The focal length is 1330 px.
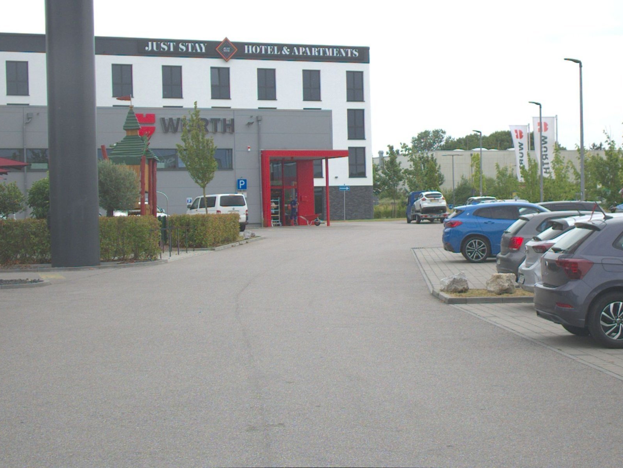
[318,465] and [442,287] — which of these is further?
[442,287]

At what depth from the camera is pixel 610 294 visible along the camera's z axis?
14.5 meters

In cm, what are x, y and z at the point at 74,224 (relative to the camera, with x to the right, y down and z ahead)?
(-590, -25, 3327)

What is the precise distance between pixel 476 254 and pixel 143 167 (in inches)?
703

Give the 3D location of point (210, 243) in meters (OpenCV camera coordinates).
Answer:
(-3.36, 0.33, 44.17)

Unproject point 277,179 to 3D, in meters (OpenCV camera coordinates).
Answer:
(-1.95, -3.06, 76.05)

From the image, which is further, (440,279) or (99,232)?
(99,232)

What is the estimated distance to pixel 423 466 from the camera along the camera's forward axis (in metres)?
8.10

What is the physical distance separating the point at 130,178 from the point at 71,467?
3436cm

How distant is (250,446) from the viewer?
879 centimetres

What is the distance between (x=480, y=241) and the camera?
34.1 meters

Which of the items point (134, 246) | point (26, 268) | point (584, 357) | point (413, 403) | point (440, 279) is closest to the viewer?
point (413, 403)

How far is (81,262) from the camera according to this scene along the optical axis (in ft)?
109

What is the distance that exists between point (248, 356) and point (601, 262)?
398cm

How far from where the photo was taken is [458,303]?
21.7 meters

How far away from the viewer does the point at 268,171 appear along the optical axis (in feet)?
250

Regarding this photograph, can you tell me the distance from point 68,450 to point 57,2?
1022 inches

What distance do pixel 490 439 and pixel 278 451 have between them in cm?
149

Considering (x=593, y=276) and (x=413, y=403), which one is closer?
(x=413, y=403)

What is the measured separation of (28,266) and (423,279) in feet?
33.1

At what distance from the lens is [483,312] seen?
19.9 metres

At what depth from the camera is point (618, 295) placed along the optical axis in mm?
14775

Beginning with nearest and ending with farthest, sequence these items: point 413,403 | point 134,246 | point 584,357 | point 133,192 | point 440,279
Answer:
point 413,403
point 584,357
point 440,279
point 134,246
point 133,192
